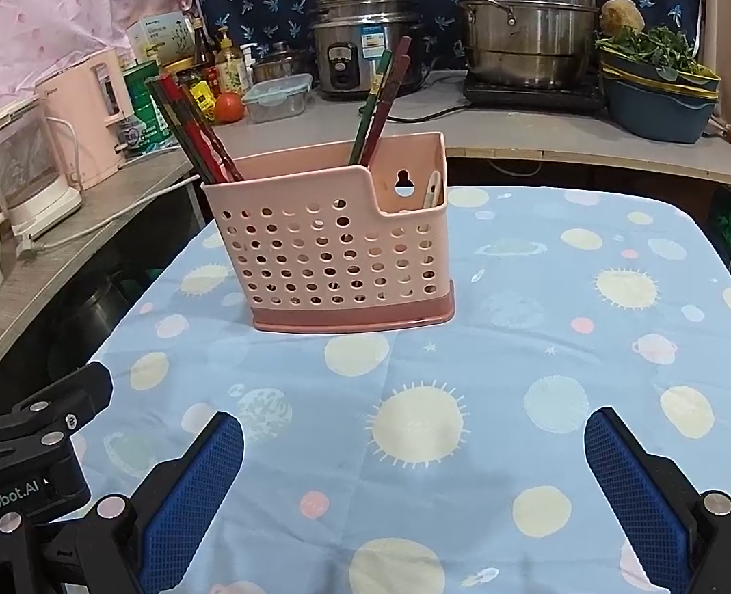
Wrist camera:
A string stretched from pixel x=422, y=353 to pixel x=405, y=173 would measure 14.7 centimeters.
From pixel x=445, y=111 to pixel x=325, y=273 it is 52.3 centimeters.
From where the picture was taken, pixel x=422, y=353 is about 32.7 centimeters away.
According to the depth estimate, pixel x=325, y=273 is 33.4 centimeters from the camera.
